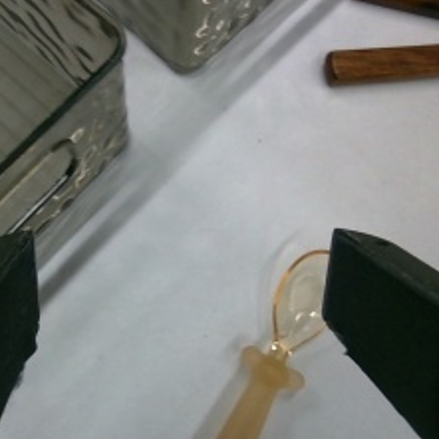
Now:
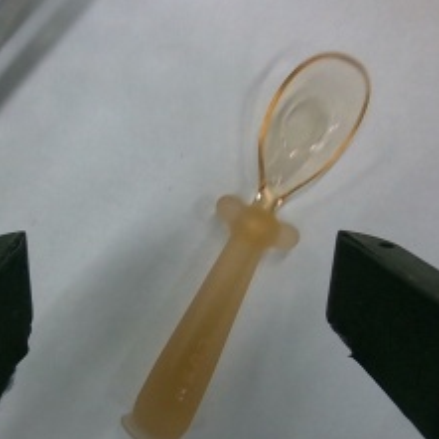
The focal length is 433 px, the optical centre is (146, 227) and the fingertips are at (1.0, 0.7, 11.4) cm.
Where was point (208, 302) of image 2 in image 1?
[236, 427]
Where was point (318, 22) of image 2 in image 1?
[316, 219]
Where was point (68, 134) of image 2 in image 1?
[130, 290]
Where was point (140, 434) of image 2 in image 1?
out of view
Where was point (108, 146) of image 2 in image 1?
[159, 301]
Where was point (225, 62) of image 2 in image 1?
[248, 244]
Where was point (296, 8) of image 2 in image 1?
[300, 208]
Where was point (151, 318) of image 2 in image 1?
out of view
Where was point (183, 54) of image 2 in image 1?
[217, 236]
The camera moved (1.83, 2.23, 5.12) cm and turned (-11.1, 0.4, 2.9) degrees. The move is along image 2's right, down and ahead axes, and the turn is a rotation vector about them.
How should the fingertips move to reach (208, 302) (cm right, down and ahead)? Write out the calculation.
Same point in image 1: (236, 427)
Lens distortion: small, but there's too little parallax to triangulate reliably
Depth by eye ≈ 13.8 cm
Right of the camera = (x - centre x) × depth / focal length = (208 - 146) × 13.8 / 433 = 2.0 cm
Down from the camera = (y - centre y) × depth / focal length = (302 - 227) × 13.8 / 433 = 2.4 cm
Offset = (right, down, depth) - fingertips = (2.0, 2.4, 13.8) - (1.0, 0.7, 11.4) = (1.0, 1.7, 2.4) cm
Between the fingers? no
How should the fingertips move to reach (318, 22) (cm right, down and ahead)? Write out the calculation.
Same point in image 1: (316, 219)
Lens distortion: small
Corrected for the turn = (316, 219) rotated by (11.1, -0.4, -2.9) degrees = (314, 125)
Shift in y = 125 - 22 = 103 px
Pixels from centre = 125 - 227 = -102 px
Depth = (focal length × move down - pixels from centre × move ahead) / shift = (433 × 2.23 - (-102) × 5.12) / 103 = (965.59 - (-522.24)) / 103 = 1487.83 / 103 = 14.4 cm
Right of the camera = (x - centre x) × depth / focal length = (318 - 146) × 14.4 / 433 = 5.7 cm
Down from the camera = (y - centre y) × depth / focal length = (22 - 227) × 14.4 / 433 = -6.8 cm
Offset = (right, down, depth) - fingertips = (5.7, -6.8, 14.4) - (1.0, 0.7, 11.4) = (4.7, -7.5, 3.0) cm
Between the fingers? no
